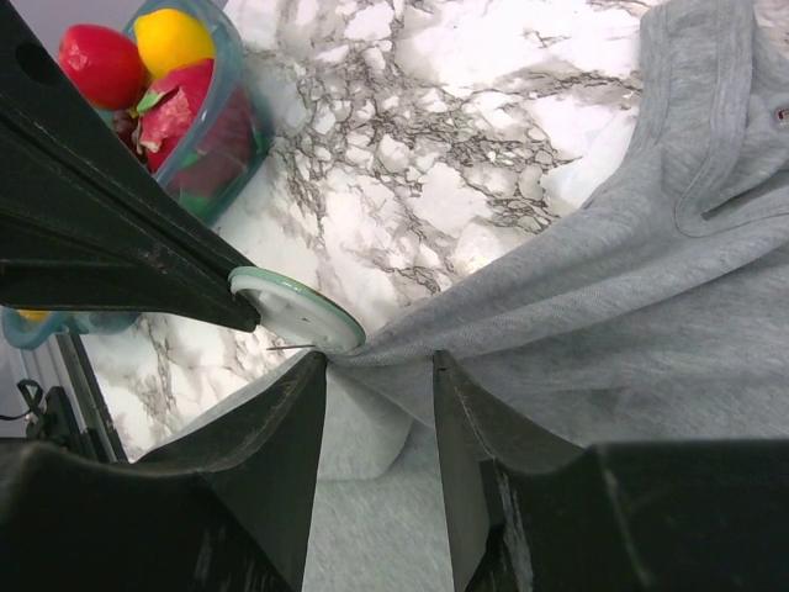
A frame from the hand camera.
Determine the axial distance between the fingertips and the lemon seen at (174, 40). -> 376 millimeters
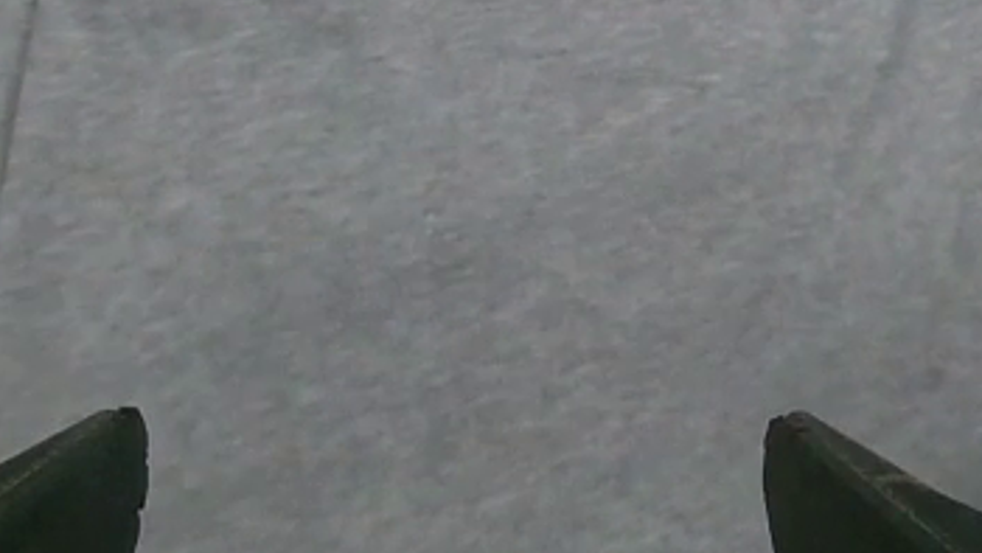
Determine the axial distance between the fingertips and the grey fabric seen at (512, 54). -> 165 millimeters
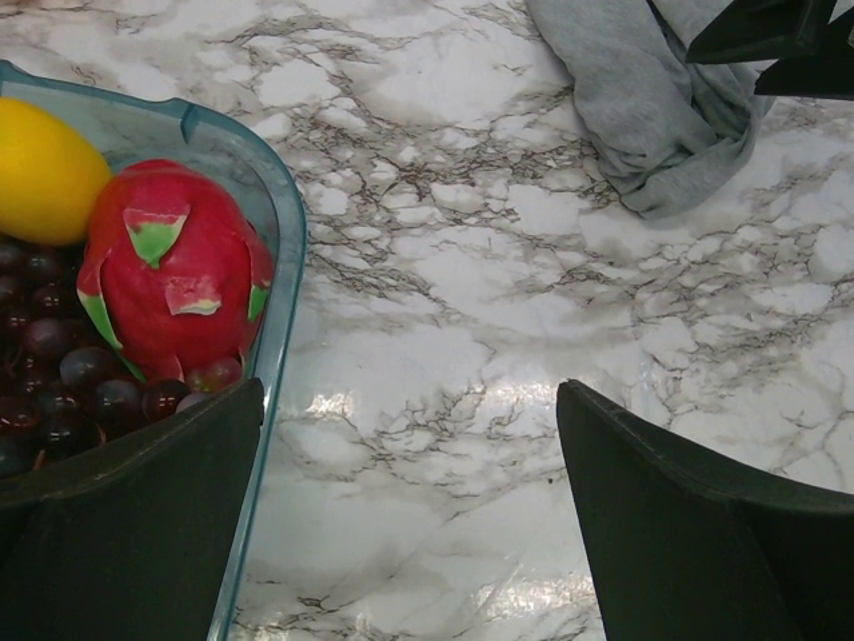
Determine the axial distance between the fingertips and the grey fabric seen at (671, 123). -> 253 millimeters
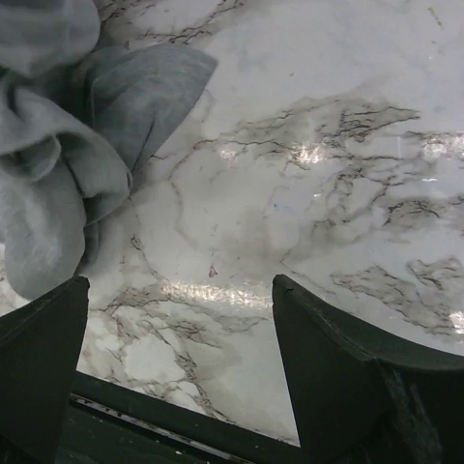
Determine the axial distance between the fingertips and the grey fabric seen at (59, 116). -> 108 millimeters
